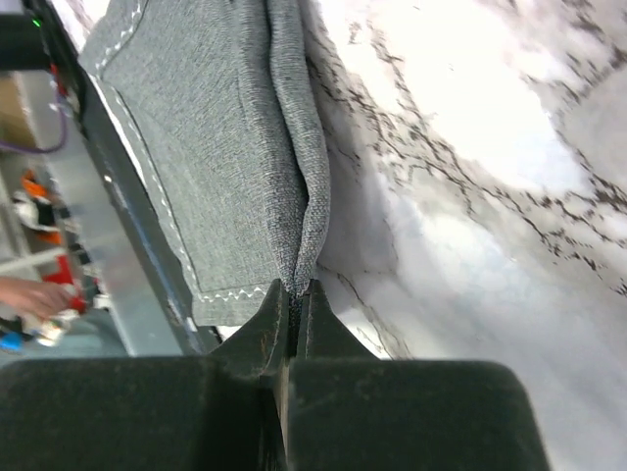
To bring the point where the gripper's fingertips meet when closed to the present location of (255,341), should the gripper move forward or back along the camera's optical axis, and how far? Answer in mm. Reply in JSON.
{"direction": "back", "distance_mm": 62}

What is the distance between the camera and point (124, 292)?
2.057 feet

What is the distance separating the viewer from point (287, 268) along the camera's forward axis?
13.6 centimetres

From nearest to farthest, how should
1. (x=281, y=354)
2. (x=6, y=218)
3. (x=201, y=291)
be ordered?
(x=281, y=354) → (x=201, y=291) → (x=6, y=218)

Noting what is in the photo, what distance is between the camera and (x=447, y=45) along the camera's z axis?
10.8 cm

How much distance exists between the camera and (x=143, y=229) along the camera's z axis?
0.424 meters

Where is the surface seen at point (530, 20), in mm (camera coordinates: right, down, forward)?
(51, -52, 91)

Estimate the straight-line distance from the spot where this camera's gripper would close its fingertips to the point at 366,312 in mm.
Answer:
40

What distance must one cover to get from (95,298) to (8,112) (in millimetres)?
1885

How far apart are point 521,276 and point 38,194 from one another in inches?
90.11

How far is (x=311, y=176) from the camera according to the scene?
13.9cm

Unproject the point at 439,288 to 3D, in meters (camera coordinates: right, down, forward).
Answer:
(0.044, 0.018, 0.138)

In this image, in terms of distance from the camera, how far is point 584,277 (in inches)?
3.93

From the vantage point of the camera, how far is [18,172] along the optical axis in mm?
2091

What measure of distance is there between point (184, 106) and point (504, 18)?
189 mm

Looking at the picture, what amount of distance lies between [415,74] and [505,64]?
0.028 metres

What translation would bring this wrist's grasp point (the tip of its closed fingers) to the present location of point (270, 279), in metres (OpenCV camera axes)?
(-0.020, 0.004, 0.072)

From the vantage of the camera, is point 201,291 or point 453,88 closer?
point 453,88

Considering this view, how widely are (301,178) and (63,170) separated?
0.762 metres

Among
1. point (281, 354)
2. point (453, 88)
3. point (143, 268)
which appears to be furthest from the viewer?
point (143, 268)

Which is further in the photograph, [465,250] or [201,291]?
[201,291]

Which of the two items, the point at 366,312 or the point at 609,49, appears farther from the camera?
the point at 366,312

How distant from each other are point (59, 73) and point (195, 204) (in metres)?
0.350

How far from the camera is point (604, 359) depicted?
0.102 m

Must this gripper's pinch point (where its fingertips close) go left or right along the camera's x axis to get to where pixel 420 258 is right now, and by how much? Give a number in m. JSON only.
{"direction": "right", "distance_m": 0.044}

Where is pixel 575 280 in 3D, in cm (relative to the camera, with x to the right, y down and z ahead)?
(6.9, 1.1, 10.2)

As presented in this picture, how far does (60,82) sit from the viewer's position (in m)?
0.479
